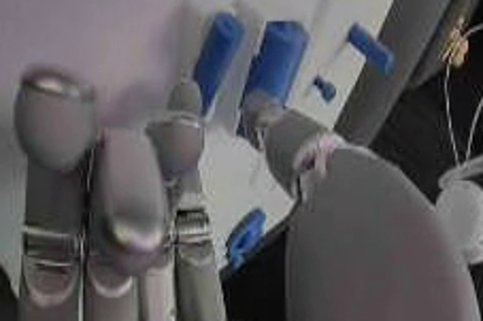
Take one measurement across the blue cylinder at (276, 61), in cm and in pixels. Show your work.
Physical size ≈ 2.3 cm
Opposite edges: (255, 54), (297, 69)
Apparent size = sqrt((297 - 255)^2 + (69 - 54)^2) = 45 px
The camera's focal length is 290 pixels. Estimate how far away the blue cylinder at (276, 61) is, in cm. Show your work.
Depth = focal length * physical size / apparent size = 290 * 2.3 / 45 = 14.8 cm
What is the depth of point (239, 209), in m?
0.310
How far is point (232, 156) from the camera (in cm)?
23.0
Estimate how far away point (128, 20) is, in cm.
10.8
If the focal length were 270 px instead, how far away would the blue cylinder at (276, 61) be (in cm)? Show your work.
Depth = focal length * physical size / apparent size = 270 * 2.3 / 45 = 13.8 cm
